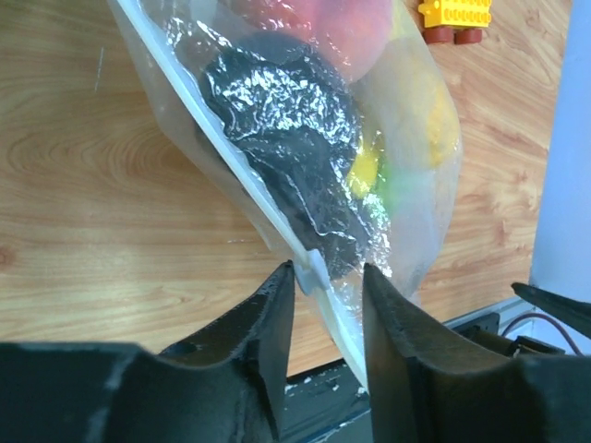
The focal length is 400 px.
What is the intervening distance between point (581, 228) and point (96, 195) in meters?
0.78

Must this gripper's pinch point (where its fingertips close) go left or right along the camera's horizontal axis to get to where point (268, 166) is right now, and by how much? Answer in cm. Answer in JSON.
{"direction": "left", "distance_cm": 2.3}

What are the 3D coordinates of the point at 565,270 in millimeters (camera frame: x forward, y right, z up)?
(702, 508, -93)

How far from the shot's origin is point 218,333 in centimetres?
8.5

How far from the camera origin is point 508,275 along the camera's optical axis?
0.62 metres

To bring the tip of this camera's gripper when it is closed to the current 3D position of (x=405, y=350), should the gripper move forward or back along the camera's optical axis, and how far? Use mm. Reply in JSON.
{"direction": "back", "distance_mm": 76}

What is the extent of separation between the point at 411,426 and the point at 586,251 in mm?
800

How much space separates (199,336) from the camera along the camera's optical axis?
8.4cm

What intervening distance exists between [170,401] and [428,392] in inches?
1.17

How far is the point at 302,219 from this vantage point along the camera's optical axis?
17.2 cm

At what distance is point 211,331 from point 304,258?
7.4 cm

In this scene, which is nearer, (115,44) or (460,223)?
(115,44)

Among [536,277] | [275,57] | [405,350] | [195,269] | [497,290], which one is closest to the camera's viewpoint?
[405,350]

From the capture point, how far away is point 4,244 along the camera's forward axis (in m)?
0.20

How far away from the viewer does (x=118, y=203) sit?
231 mm

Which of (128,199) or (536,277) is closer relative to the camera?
(128,199)

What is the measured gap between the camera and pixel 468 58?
1.467 feet

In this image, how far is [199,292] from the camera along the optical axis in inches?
10.66

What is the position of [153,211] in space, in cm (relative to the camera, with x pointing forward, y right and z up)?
(24.4, -8.3, 0.6)

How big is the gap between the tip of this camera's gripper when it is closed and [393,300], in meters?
0.05

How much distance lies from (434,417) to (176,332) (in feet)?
0.77

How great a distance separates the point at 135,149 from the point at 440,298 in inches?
15.64

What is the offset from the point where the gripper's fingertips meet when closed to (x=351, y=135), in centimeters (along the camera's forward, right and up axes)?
(4.4, 1.5, 6.1)

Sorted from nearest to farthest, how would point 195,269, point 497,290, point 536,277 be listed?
point 195,269
point 497,290
point 536,277

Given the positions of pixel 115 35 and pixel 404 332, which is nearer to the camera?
pixel 404 332

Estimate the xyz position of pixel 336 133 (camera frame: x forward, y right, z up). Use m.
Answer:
(0.186, 0.020, 0.041)

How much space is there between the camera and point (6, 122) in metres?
0.20
